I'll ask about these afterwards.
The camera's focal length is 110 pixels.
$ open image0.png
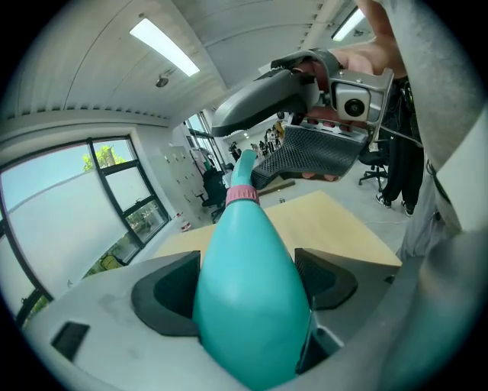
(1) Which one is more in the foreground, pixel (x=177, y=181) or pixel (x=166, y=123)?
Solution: pixel (x=177, y=181)
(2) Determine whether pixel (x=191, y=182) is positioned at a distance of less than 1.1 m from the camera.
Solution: no
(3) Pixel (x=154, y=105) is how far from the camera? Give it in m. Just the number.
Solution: 1.65
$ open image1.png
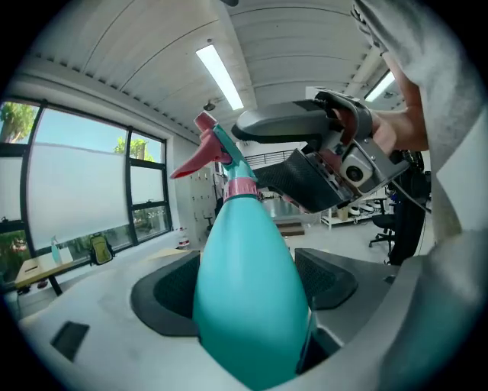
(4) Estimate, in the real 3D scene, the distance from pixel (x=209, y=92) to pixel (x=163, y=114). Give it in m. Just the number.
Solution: 1.09
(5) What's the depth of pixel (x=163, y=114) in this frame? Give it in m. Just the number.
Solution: 1.76
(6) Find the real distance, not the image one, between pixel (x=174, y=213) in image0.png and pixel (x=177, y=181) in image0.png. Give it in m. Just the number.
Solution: 0.74
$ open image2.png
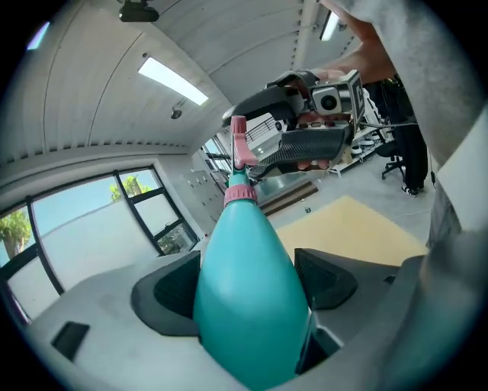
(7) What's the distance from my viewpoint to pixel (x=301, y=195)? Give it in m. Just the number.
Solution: 2.43
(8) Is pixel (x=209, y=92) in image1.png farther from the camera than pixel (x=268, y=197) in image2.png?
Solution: no
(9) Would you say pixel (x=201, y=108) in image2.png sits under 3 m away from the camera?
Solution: yes
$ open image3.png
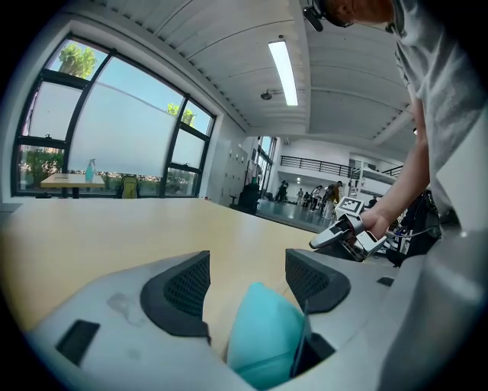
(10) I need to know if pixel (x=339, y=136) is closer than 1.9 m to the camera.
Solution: no
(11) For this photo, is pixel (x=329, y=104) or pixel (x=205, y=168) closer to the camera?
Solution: pixel (x=329, y=104)
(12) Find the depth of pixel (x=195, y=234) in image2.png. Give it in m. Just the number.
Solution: 2.54
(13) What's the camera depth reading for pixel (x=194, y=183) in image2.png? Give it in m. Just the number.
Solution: 2.34
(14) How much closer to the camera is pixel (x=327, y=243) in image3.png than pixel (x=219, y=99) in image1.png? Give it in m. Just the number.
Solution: 1.52
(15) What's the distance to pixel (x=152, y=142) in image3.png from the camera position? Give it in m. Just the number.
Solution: 1.56
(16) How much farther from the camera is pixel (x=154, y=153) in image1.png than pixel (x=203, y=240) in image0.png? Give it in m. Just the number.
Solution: 1.55
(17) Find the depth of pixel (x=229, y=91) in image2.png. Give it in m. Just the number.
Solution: 1.92
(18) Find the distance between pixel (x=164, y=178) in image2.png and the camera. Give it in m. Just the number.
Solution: 2.28
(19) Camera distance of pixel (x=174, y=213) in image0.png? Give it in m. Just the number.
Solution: 2.26
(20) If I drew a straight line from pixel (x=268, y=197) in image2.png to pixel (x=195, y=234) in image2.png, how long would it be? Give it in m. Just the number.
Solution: 2.11
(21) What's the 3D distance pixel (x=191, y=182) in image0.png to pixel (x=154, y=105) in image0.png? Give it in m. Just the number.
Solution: 1.93
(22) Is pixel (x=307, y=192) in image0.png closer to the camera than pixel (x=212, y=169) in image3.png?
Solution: yes
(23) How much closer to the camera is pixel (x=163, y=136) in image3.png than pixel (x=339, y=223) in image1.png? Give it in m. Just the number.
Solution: 0.65
